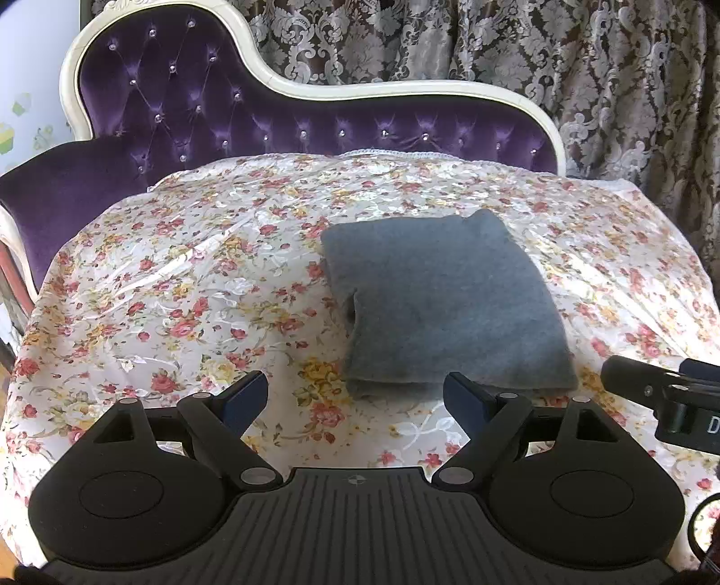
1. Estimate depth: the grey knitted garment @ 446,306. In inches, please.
It's roughly 9.8 in from the lens.
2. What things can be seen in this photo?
A folded grey cloth item, a floral cover, a purple tufted backrest with a cream frame, patterned curtains, a black gripper, and part of another black device at the right.
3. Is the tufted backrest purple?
Yes, it is purple.
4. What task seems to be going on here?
Folding or handling cloth.
